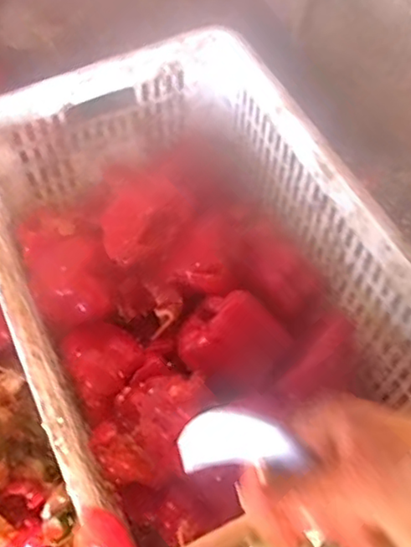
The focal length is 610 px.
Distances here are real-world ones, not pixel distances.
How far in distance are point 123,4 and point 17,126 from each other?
553 mm

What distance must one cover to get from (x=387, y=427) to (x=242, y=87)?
20.38 inches

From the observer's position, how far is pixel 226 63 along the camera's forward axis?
732 millimetres

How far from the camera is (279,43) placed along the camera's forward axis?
1.142m

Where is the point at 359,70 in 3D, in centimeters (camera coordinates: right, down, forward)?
(24.9, -33.0, 99.6)

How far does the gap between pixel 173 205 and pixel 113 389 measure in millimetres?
226

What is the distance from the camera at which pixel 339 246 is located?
66.3 centimetres

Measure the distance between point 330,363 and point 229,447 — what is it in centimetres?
38.3

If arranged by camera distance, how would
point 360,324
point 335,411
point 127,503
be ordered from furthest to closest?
point 360,324, point 127,503, point 335,411

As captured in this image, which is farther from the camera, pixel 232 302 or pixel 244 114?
pixel 244 114

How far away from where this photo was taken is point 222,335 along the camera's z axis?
0.658 metres

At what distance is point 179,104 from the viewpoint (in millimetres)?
797

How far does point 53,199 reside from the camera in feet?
2.734

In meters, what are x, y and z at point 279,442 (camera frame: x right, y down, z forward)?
(0.040, 0.092, 0.335)

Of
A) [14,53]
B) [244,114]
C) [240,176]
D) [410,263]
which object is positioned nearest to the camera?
[410,263]

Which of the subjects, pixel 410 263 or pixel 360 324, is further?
pixel 360 324

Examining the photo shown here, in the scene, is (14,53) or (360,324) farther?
(14,53)

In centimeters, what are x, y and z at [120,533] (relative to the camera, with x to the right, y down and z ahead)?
(-5.0, 15.2, 35.5)

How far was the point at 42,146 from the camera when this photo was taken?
2.453 feet

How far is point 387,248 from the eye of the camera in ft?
1.895

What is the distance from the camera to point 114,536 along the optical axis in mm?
353

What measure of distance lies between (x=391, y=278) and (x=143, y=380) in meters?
0.289

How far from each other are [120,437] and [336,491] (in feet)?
1.304
